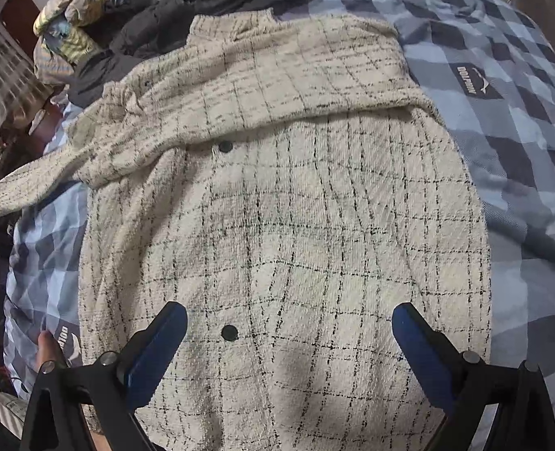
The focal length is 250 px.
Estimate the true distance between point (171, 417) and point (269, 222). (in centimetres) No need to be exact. roughly 20 cm
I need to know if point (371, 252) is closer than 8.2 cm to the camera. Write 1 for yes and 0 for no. 0
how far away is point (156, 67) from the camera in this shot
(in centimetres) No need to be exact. roughly 26 cm
